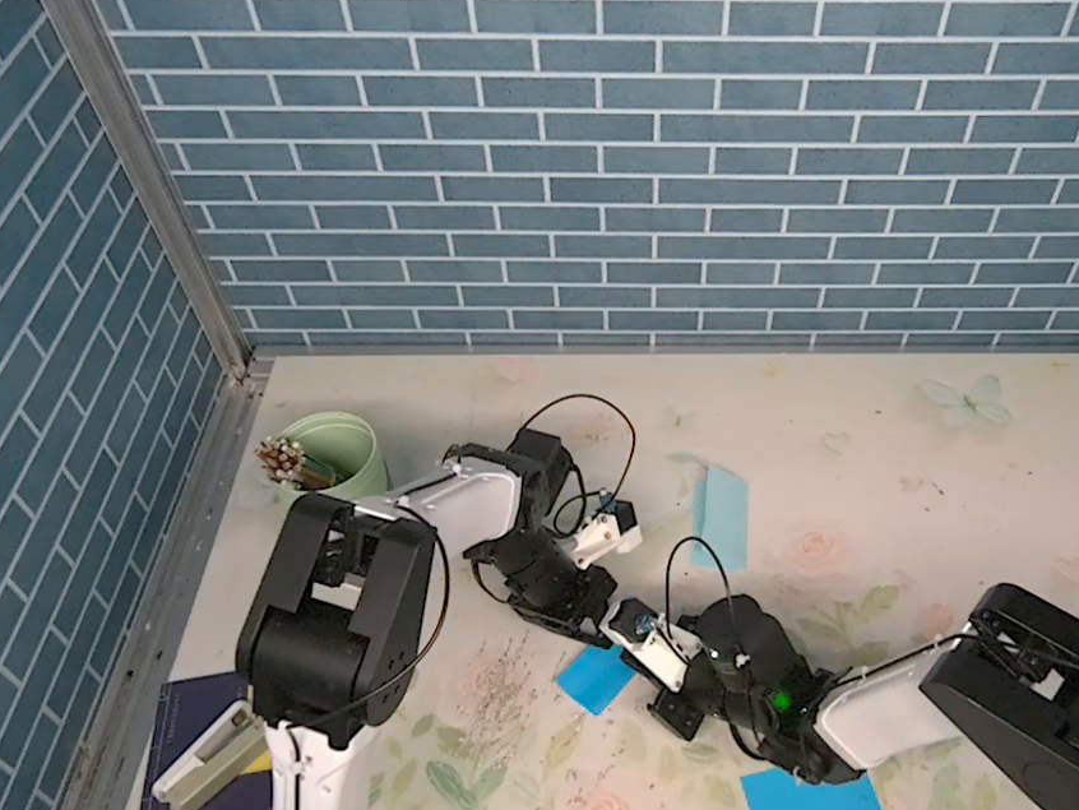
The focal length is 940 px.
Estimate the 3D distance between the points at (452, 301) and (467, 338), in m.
0.07
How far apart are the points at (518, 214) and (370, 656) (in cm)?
67.1
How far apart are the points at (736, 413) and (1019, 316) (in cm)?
40.0
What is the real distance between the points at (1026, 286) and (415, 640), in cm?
92.8
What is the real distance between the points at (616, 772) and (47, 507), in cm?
58.7
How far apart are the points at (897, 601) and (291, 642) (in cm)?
65.2
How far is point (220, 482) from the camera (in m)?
1.12
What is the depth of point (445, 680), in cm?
93.7
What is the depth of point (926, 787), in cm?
87.8
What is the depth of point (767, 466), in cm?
110.9
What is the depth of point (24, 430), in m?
0.85
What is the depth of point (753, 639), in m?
0.74
